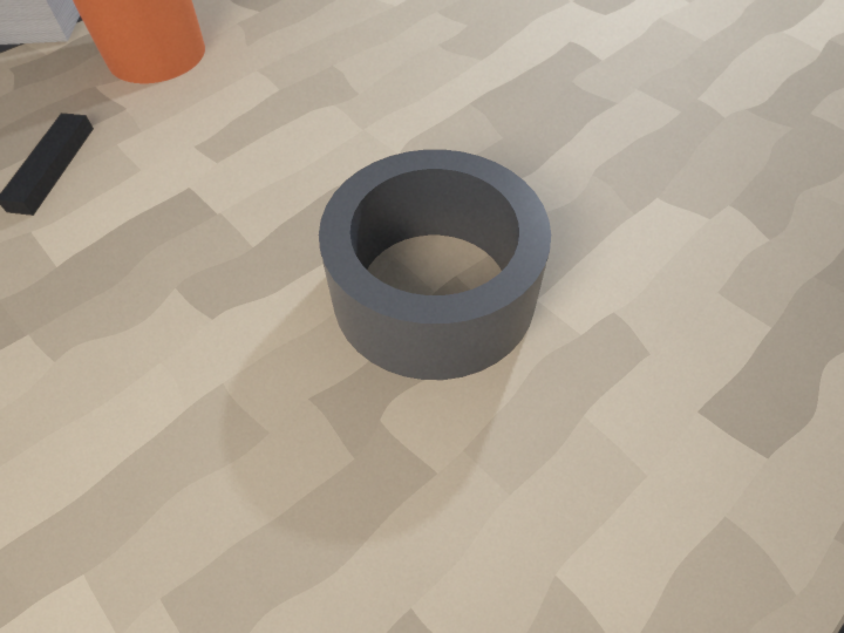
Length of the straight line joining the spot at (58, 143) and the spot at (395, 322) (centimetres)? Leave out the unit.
26.1
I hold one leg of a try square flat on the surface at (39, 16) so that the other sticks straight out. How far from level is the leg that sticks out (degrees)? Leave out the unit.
0
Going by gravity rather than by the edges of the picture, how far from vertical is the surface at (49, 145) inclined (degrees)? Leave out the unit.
90
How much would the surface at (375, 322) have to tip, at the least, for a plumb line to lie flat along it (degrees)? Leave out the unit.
0
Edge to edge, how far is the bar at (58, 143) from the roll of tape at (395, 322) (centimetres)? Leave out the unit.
18.2
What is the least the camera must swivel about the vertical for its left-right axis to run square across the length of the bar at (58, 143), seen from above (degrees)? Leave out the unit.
10
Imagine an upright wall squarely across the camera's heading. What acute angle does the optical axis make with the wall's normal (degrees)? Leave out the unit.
56
